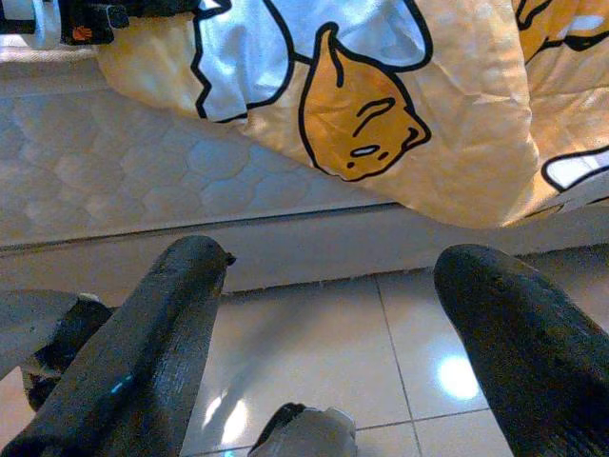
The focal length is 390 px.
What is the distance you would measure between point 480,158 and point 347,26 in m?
0.176

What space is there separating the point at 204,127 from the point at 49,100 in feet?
0.410

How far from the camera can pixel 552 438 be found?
6.5 cm

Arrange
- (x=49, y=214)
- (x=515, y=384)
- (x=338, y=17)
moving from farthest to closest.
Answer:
(x=49, y=214)
(x=338, y=17)
(x=515, y=384)

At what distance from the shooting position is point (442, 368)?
0.659 meters

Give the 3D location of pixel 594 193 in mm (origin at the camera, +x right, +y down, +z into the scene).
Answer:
(338, -37, 443)

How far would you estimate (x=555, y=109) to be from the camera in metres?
0.372

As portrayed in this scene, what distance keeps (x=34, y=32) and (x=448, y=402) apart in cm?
69.8

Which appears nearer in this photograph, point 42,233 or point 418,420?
point 42,233

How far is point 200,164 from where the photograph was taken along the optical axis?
400 millimetres

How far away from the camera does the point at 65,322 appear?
381mm

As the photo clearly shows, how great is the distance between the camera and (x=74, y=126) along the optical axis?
0.344 meters

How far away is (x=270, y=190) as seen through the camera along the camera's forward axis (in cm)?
45.2

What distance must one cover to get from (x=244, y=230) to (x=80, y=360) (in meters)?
0.457

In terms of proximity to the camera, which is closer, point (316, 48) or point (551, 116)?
point (316, 48)

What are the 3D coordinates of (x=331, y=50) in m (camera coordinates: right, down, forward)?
(0.023, -0.139, 0.306)

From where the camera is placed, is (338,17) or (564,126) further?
(564,126)

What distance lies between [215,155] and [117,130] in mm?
92

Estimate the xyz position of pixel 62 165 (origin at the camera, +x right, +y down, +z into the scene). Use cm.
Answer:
(-23.8, -6.0, 38.3)

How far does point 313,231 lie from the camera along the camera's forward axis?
0.542 m

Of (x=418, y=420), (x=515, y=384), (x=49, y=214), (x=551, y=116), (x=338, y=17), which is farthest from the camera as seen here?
(x=418, y=420)

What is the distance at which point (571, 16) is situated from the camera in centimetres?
31.6

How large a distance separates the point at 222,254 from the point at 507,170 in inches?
13.86
